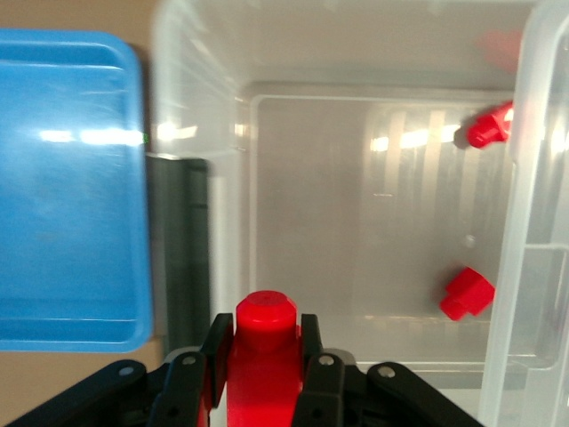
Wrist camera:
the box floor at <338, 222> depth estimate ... 38 centimeters
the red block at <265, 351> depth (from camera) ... 14 centimeters
